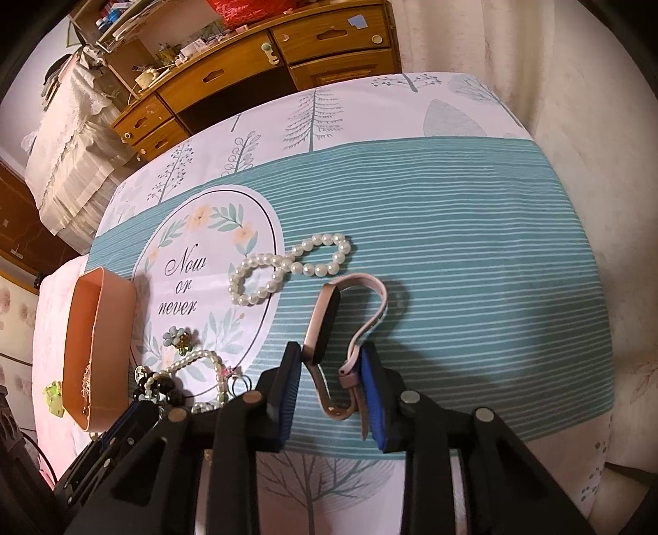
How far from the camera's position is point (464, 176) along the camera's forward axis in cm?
15.3

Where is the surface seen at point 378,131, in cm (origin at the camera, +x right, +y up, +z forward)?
(4.3, 13.4, 19.0)

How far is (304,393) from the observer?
0.442 feet

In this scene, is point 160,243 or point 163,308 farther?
point 160,243

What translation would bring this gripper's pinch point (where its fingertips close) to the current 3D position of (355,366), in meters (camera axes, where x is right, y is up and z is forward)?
(0.011, -0.004, -0.011)

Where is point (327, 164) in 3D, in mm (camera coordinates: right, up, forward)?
(-2, 97, 190)

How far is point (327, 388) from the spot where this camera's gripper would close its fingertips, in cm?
2.2

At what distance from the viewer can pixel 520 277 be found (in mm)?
121

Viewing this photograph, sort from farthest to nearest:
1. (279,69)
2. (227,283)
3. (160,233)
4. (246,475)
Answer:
(279,69)
(160,233)
(227,283)
(246,475)

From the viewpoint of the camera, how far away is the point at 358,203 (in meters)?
0.17

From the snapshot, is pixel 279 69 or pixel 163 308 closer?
pixel 163 308

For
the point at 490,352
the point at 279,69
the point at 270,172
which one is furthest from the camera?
the point at 279,69

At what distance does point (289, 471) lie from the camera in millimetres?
120

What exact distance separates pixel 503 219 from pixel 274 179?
0.18 meters

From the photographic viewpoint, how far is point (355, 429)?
0.395 feet

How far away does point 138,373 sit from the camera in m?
0.17

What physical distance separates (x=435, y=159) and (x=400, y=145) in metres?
0.03

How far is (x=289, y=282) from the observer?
0.16 metres

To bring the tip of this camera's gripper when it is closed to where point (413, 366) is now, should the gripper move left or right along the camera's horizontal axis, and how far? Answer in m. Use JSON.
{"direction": "right", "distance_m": 0.043}

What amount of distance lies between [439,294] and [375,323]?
0.04 metres

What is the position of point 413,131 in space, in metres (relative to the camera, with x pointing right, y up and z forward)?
(0.072, 0.131, 0.180)

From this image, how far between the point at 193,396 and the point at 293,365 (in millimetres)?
111

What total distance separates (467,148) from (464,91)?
11.0 centimetres

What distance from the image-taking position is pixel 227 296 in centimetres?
17.2

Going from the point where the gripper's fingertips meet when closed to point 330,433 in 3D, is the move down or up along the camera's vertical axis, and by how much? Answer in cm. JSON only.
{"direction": "down", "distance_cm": 4.7}

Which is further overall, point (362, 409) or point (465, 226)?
point (465, 226)

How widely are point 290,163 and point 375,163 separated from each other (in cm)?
7.5
